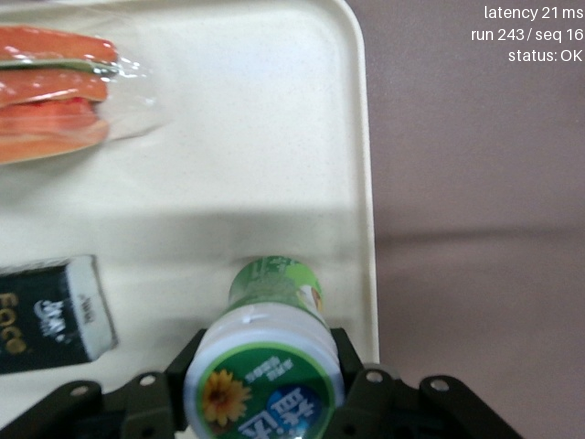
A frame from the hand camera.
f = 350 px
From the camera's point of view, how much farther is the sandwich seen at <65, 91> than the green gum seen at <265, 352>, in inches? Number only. 1.7
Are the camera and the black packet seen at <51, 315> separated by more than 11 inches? No
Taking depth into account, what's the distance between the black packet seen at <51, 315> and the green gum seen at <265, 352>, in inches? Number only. 5.0
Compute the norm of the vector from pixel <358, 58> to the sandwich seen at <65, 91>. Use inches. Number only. 5.4
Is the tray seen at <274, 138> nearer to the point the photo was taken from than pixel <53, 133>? No
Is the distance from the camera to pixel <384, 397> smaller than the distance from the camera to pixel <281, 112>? Yes
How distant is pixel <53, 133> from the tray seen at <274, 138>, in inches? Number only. 3.9
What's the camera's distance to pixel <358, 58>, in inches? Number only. 6.9
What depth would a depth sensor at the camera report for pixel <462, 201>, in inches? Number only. 7.6
